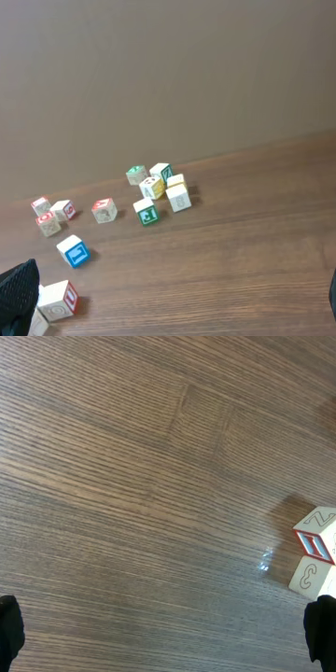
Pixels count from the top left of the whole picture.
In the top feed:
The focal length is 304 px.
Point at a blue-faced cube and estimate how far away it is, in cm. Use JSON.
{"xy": [73, 249], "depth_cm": 42.6}
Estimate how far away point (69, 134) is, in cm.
64.3
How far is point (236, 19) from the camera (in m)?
0.510
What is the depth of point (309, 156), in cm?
51.1
